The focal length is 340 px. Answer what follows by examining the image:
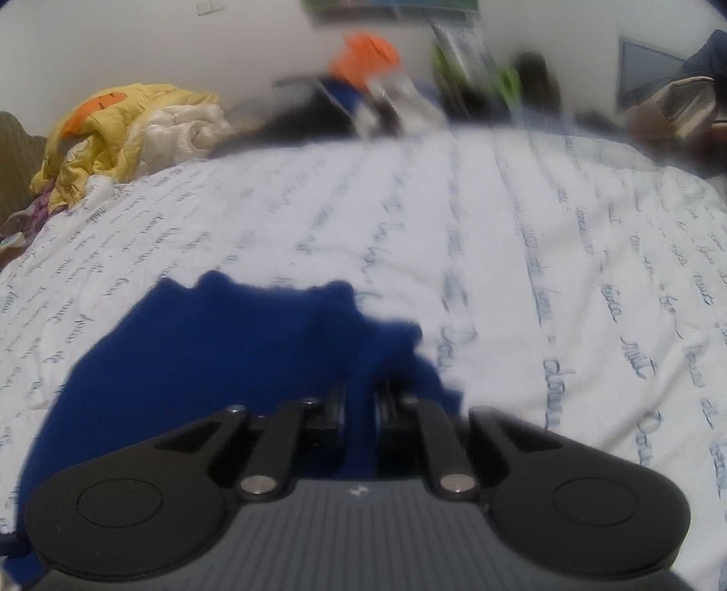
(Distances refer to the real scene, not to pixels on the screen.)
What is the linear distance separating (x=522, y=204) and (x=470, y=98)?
57.7 centimetres

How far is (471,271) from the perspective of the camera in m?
0.243

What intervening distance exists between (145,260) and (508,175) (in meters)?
0.443

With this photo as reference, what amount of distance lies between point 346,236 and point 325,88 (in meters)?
0.764

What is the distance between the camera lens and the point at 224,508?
49mm

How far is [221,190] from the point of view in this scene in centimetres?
43.3

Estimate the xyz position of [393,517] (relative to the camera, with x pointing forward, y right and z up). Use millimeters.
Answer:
(49, 5, -36)

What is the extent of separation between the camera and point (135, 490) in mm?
47

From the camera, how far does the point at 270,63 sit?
1.601 metres

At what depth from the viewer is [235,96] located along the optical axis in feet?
5.451

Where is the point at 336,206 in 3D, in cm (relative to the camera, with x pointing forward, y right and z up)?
(34.6, -2.6, 10.5)

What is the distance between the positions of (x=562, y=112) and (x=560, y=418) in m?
2.636

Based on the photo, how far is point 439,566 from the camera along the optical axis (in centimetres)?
3.8

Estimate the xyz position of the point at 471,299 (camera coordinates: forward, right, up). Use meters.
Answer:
(0.222, 0.075, 0.005)

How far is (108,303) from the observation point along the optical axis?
26.8cm

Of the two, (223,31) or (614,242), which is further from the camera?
(223,31)

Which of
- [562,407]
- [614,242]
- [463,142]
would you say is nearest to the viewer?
[562,407]

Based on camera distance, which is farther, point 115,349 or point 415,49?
point 415,49

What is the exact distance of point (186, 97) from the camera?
69.0 centimetres

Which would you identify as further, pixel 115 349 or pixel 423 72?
pixel 423 72

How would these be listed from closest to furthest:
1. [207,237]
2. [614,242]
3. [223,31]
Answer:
1. [614,242]
2. [207,237]
3. [223,31]

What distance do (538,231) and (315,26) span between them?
2.094 meters

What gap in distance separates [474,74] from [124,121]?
202.7 centimetres
